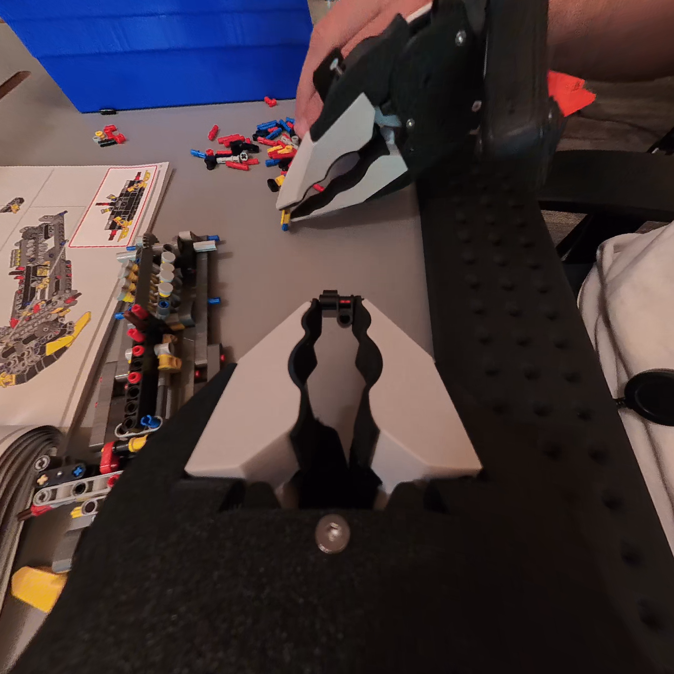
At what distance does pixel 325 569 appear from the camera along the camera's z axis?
45 mm

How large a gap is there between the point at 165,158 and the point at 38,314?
0.20 metres

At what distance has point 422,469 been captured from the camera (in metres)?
0.06

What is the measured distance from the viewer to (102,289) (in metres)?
0.21

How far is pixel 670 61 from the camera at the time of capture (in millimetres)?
230

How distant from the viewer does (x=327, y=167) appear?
0.655ft

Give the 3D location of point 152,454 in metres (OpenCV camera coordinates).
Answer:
(-0.044, 0.028, 0.067)

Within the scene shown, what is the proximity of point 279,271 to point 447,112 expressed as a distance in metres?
0.15

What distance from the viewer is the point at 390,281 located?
225 millimetres

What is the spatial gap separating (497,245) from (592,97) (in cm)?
227.6

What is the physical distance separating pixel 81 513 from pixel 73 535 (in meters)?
0.01

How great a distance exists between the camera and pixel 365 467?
0.16m

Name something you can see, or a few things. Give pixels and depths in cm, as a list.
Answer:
- manual [73, 237]: 23.8 cm
- blue bin [164, 54]: 29.6 cm
- half-built model [164, 328]: 18.5 cm

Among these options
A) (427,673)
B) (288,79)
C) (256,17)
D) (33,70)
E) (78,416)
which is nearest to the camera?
(427,673)

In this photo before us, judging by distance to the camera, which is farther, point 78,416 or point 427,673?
point 78,416

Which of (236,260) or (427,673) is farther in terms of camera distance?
(236,260)

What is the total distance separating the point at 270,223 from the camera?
0.25 m

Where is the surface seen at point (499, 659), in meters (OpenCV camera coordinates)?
(0.022, 0.043, 0.038)
